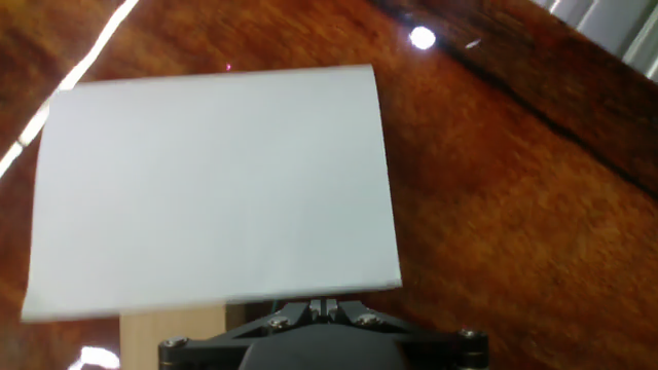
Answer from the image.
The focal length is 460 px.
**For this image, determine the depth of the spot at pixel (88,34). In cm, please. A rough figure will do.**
32

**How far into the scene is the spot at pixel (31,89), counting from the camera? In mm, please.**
321

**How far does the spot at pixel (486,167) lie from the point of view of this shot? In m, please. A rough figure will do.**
0.32

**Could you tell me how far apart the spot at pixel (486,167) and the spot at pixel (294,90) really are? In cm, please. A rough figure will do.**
14

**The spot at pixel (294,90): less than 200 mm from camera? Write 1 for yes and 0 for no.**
0

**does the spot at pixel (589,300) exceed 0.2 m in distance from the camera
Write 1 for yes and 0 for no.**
1

